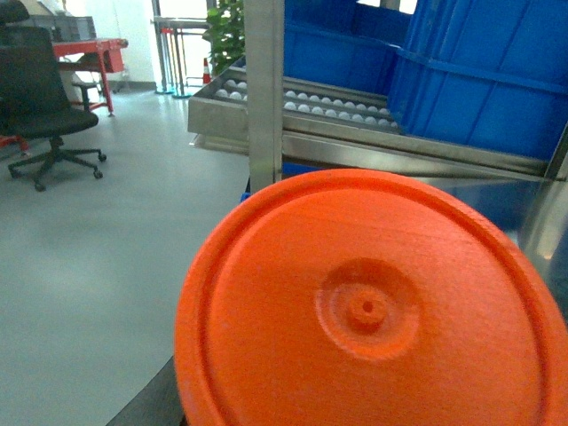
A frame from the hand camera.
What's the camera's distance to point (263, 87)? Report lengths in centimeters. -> 65.6 cm
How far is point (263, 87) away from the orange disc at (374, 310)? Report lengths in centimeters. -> 64.2 cm
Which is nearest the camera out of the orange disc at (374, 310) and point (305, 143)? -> the orange disc at (374, 310)
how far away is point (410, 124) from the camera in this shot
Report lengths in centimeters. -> 81.2 cm
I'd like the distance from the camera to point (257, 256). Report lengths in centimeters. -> 8.0 cm
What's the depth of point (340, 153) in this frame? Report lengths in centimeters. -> 73.3 cm
